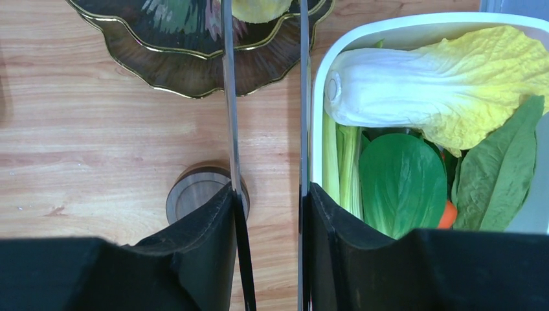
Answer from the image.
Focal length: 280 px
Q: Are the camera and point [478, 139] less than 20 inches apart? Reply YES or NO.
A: YES
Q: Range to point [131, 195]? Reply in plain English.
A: The depth at point [131, 195] is 12.7 inches.
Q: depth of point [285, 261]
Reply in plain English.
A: Point [285, 261] appears at a camera distance of 14.4 inches.
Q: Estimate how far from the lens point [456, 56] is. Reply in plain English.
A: From the viewpoint of this photo, point [456, 56] is 9.9 inches away.
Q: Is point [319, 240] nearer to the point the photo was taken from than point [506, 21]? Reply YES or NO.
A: YES
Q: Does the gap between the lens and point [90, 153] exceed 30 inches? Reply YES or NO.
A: NO
